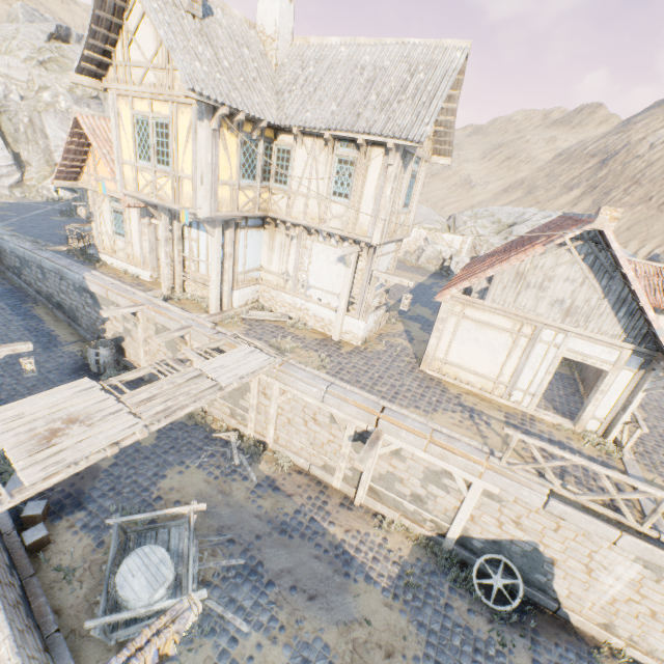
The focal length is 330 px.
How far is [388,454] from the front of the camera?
9617mm

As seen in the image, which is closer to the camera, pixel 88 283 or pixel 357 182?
pixel 357 182

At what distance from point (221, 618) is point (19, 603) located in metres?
3.77

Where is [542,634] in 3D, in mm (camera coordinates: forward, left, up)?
(8125, -5142, -7401)

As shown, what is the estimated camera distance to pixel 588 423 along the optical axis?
10148mm

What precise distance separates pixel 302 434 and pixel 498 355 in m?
6.91

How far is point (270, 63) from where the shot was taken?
1180cm

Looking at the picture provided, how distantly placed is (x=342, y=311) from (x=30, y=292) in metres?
16.4

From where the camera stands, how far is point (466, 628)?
797 centimetres

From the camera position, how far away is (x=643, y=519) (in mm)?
7188

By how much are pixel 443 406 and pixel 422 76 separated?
1006 cm

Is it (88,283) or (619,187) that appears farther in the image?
(619,187)

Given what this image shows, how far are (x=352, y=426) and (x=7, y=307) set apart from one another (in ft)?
57.6

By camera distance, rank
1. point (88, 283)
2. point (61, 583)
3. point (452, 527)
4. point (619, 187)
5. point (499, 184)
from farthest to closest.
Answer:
point (499, 184)
point (619, 187)
point (88, 283)
point (452, 527)
point (61, 583)

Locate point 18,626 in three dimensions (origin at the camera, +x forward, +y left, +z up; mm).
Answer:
(5438, 5140, -4817)

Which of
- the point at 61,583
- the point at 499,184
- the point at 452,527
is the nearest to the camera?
the point at 61,583

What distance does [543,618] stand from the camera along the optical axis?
332 inches

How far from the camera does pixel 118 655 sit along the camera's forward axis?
14.3 ft

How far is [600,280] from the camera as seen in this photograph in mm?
8852

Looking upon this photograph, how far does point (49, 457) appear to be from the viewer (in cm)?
621

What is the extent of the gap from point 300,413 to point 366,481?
2.91 metres

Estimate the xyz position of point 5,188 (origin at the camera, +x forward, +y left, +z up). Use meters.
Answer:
(35.25, 34.64, 15.26)

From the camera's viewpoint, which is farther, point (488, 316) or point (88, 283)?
point (88, 283)
